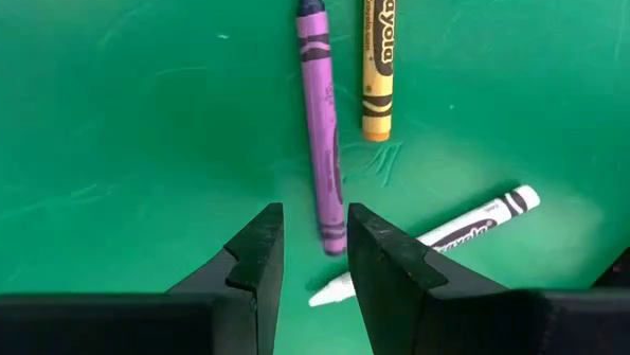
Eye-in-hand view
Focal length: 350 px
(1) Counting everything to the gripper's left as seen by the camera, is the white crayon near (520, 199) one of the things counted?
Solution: no
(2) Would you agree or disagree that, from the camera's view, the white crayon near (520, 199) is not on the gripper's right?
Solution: disagree
